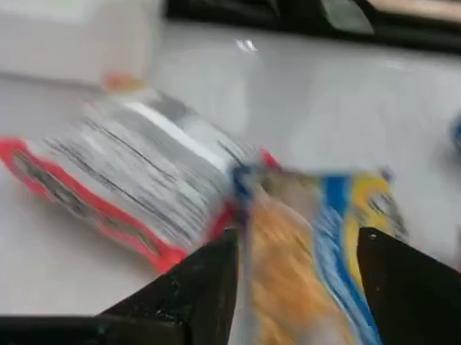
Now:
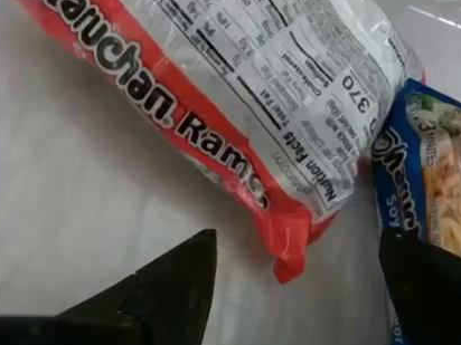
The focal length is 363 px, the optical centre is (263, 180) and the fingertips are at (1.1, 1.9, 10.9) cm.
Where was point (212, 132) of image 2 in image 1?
[119, 222]
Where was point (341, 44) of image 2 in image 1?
[182, 158]
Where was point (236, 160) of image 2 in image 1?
[135, 233]
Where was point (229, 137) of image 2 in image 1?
[130, 223]
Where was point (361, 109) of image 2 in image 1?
[201, 191]
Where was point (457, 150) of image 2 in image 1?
[276, 195]
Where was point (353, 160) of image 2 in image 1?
[199, 218]
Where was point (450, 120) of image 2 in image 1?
[266, 181]
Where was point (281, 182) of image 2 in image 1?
[163, 240]
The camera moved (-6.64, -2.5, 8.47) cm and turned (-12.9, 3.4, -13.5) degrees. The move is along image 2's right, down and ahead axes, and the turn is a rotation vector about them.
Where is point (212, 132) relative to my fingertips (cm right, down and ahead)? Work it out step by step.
Match in image 1: (119, 222)
Lens distortion: small
Without the rotation = (119, 222) rotated by (12.9, -3.4, 13.5) degrees = (96, 102)
Disparity in x = 96 - 212 = -116 px
Pixels from centre = 96 - 263 = -167 px
Depth = (focal length × move right - pixels from centre × move ahead) / disparity = (363 × (-6.64) - (-167) × 8.47) / (-116) = (-2410.32 - (-1414.49)) / (-116) = -995.83 / (-116) = 8.6 cm
Right of the camera = (x - centre x) × depth / focal length = (212 - 263) × 8.6 / 363 = -1.2 cm
Down from the camera = (y - centre y) × depth / focal length = (132 - 180) × 8.6 / 363 = -1.1 cm
From the fingertips = (right, down, depth) - fingertips = (-1.2, -1.1, 8.6) - (1.1, 1.9, 10.9) = (-2.3, -3.0, -2.3) cm
Would the fingertips close on that exact spot? no
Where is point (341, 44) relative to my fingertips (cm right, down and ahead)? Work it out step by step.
Match in image 1: (182, 158)
Lens distortion: small
Without the rotation = (182, 158) rotated by (12.9, -3.4, 13.5) degrees = (173, 51)
Disparity in x = 173 - 341 = -168 px
Pixels from centre = 173 - 263 = -90 px
Depth = (focal length × move right - pixels from centre × move ahead) / disparity = (363 × (-6.64) - (-90) × 8.47) / (-168) = (-2410.32 - (-762.3)) / (-168) = -1648.02 / (-168) = 9.8 cm
Right of the camera = (x - centre x) × depth / focal length = (341 - 263) × 9.8 / 363 = 2.1 cm
Down from the camera = (y - centre y) × depth / focal length = (44 - 180) × 9.8 / 363 = -3.7 cm
From the fingertips = (right, down, depth) - fingertips = (2.1, -3.7, 9.8) - (1.1, 1.9, 10.9) = (1.0, -5.6, -1.1) cm
Would the fingertips close on that exact spot? no
